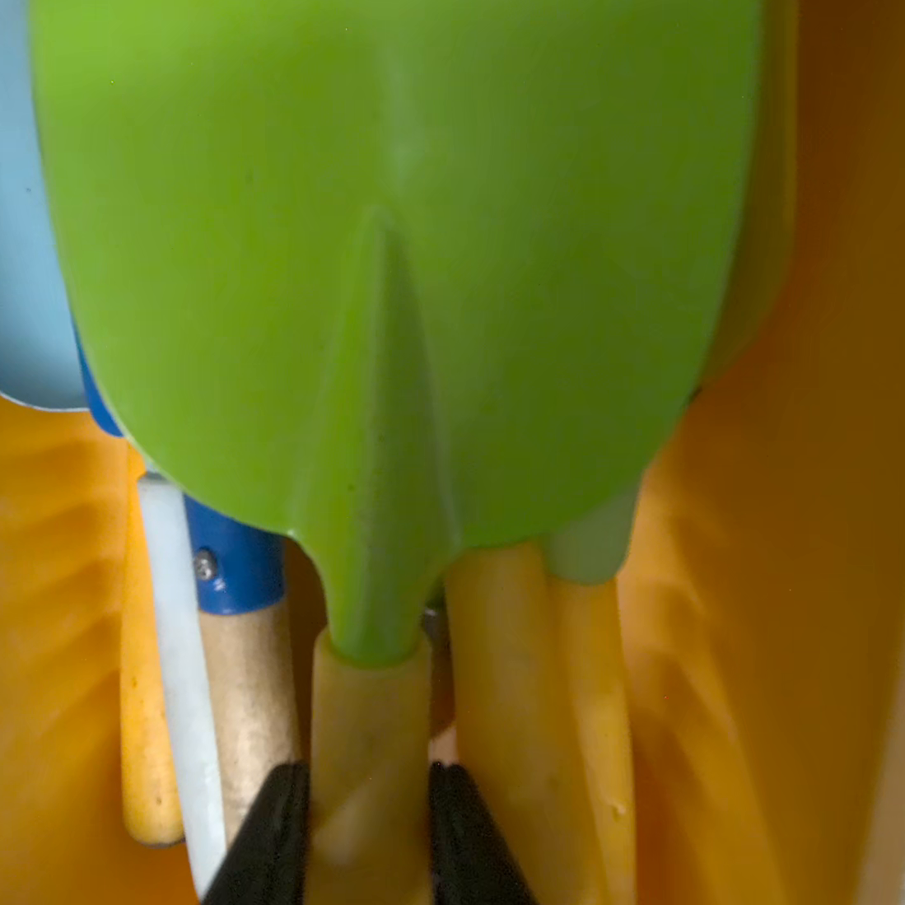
**How far are the tips of the gripper jaws from the wooden handle near column 253, row 716? A rough figure will do.**
3cm

